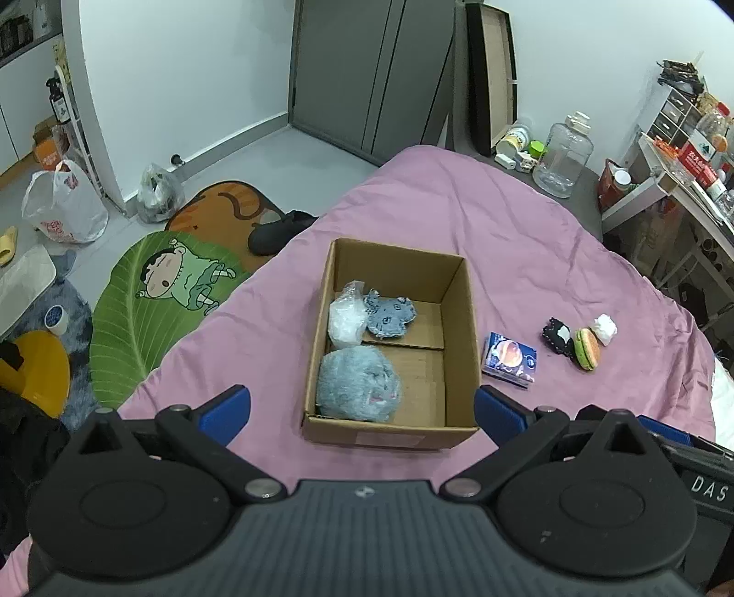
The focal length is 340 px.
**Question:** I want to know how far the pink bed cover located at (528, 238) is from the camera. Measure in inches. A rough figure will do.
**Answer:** around 22 inches

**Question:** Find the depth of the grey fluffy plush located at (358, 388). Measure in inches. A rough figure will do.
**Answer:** around 11 inches

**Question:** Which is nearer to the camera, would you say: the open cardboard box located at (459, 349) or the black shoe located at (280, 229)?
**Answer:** the open cardboard box

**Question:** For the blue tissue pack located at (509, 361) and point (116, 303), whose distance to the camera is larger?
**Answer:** point (116, 303)

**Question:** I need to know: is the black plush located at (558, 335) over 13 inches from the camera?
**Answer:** yes

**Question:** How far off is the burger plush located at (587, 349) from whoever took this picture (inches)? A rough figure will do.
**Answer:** around 16 inches

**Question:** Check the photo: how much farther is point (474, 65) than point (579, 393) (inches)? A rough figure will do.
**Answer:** around 9 inches

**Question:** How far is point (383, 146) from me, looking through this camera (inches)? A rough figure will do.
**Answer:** around 54 inches

